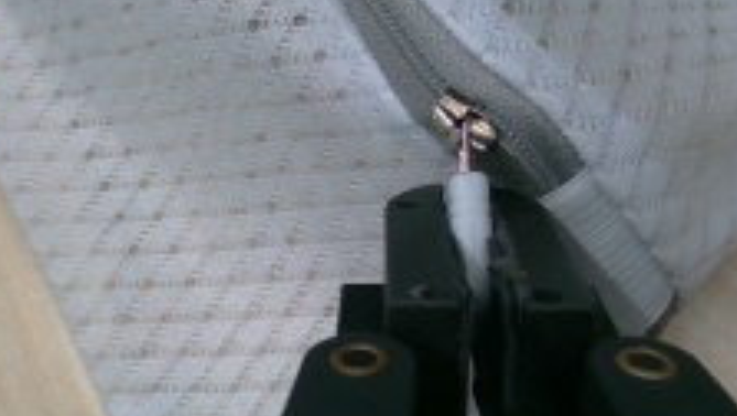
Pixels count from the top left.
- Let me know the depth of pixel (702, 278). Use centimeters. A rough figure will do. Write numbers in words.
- twelve centimetres
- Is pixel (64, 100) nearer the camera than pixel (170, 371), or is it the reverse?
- pixel (170, 371)
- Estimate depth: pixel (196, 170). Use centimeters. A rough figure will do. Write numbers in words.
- fourteen centimetres
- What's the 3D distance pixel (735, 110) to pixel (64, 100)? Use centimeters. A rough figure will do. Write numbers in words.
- fourteen centimetres
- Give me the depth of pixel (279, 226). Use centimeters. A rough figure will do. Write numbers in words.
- thirteen centimetres
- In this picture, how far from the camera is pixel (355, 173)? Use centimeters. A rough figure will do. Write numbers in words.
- twelve centimetres
